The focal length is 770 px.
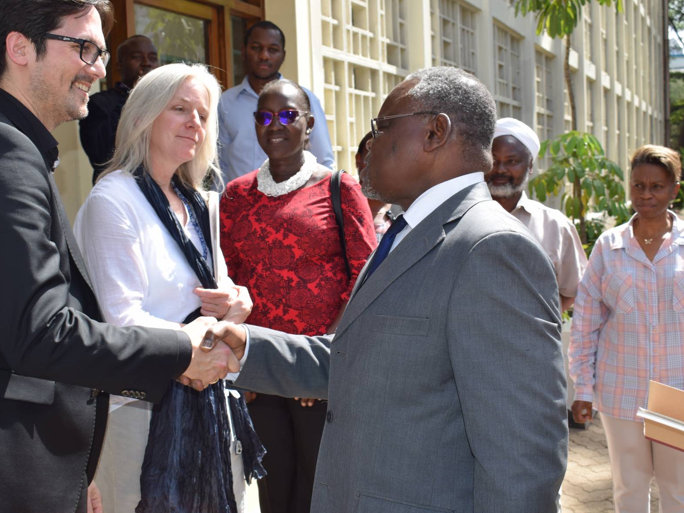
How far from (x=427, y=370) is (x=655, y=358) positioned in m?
2.24

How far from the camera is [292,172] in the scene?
3584 millimetres

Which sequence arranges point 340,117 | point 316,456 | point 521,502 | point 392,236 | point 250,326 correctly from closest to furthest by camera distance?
point 521,502 < point 392,236 < point 250,326 < point 316,456 < point 340,117

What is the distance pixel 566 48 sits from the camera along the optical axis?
8683 millimetres

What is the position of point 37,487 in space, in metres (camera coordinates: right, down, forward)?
(-0.76, 0.58, 1.94)

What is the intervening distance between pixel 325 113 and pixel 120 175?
4706 mm

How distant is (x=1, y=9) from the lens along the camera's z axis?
2.04 m

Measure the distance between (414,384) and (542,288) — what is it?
14.7 inches

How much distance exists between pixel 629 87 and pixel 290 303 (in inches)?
893

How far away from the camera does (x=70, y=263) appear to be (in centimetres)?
210

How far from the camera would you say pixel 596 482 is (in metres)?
5.03

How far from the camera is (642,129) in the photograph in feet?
85.7

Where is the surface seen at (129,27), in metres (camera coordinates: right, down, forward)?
(-1.41, -1.52, 5.10)

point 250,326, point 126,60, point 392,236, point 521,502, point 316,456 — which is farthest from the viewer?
point 126,60

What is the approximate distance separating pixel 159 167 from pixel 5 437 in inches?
53.2

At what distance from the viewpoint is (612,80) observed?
20.2 meters

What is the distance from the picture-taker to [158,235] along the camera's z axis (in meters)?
2.78

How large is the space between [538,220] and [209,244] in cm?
196

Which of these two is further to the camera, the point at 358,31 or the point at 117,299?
the point at 358,31

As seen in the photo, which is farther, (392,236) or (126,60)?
(126,60)

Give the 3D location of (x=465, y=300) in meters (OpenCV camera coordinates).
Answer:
(0.28, 0.10, 1.75)

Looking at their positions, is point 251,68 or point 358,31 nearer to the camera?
point 251,68

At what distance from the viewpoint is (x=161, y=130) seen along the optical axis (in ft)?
9.65
